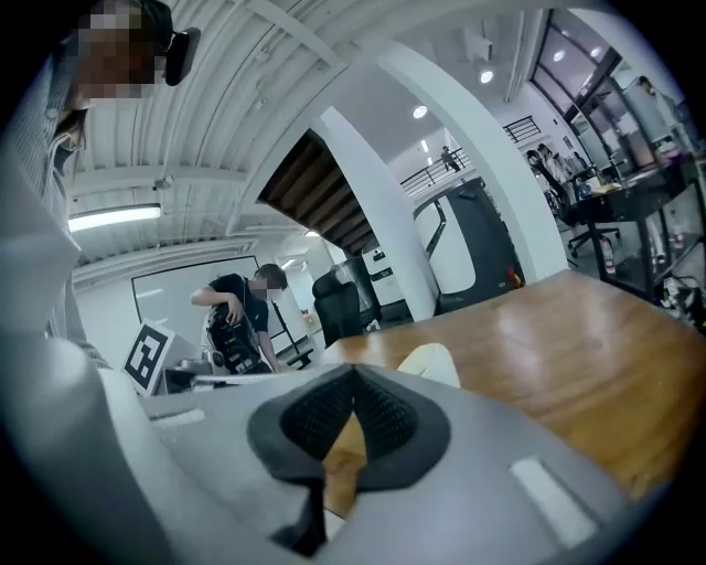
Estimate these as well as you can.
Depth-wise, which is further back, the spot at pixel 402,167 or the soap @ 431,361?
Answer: The spot at pixel 402,167
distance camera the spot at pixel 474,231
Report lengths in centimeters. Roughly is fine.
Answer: ~108 cm
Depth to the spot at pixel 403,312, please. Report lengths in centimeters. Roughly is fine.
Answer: ~198 cm
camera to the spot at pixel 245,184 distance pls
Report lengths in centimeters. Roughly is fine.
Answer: ~172 cm
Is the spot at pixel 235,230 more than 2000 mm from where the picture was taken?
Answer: Yes
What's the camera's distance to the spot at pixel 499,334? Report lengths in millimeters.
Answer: ~291 mm
